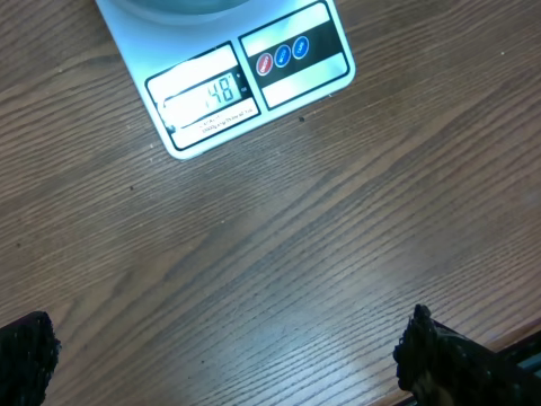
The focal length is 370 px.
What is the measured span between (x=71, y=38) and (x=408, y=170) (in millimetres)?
281

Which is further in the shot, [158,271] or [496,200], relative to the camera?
[496,200]

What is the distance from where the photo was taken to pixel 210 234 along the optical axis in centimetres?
28.8

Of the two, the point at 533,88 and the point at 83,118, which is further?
the point at 533,88

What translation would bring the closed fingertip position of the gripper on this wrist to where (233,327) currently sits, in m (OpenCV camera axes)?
(-0.020, 0.068, 0.203)

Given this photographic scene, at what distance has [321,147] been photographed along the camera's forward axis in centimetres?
29.5

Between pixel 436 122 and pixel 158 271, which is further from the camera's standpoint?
pixel 436 122

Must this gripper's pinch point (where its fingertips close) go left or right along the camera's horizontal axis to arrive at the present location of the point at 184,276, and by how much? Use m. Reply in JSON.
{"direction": "left", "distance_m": 0.059}

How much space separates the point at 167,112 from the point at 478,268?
28.3 centimetres

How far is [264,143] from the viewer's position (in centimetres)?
28.8

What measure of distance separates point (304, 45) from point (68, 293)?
263 millimetres

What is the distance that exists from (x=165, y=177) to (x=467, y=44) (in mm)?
261

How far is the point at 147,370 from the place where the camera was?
29.0 cm

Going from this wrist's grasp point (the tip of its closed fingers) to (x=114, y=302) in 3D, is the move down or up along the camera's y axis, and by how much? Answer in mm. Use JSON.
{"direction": "down", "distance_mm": 46}

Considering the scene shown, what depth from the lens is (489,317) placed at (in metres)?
0.328

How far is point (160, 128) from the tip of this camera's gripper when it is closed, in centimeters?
19.9

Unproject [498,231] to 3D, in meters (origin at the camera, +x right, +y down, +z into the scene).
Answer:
(0.189, 0.024, 0.322)

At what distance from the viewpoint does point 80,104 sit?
26.5 centimetres

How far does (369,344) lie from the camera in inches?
12.41

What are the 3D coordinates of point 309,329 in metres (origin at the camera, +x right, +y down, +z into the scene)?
(0.031, 0.105, 0.307)

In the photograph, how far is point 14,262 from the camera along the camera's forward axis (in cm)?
26.8

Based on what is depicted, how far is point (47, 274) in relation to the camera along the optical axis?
0.272 metres

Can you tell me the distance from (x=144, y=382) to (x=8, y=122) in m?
0.233

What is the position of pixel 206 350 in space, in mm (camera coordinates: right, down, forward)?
(-53, 121, 296)

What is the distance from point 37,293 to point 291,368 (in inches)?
8.46
